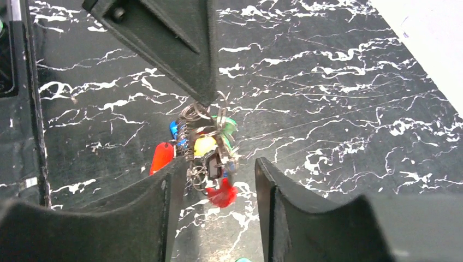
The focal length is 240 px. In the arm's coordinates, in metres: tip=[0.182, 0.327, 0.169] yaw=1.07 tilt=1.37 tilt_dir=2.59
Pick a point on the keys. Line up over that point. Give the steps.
Keys: at (207, 150)
Spot straight below the gripper: (216, 167)
Gap right in the picture ≈ -0.007 m
Gap up in the picture ≈ 0.011 m
Picture right, in the arm's axes = (cos(yaw), sin(yaw)) = (cos(1.07), sin(1.07)) = (0.480, 0.877)
Picture up, in the arm's axes = (-sin(yaw), cos(yaw)) = (-0.877, 0.480)
Move = gap right × picture right + gap up × picture up = -0.007 × (0.480, 0.877) + 0.011 × (-0.877, 0.480) = (-0.013, -0.001) m
Goal = tip + move = (0.182, 0.327) + (-0.013, -0.001) = (0.169, 0.326) m
Distance to move = √((-0.013)² + (-0.001)²) = 0.013 m
Lined up before moving (within 0.02 m)? 0.013 < 0.02, so yes
